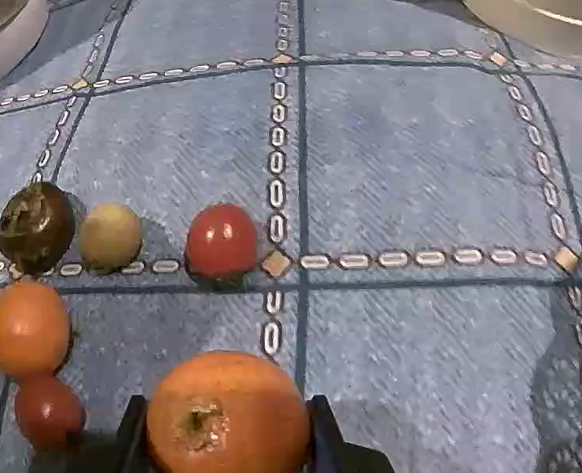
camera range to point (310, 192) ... 8 inches
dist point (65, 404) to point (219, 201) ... 4 inches
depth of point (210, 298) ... 8 inches
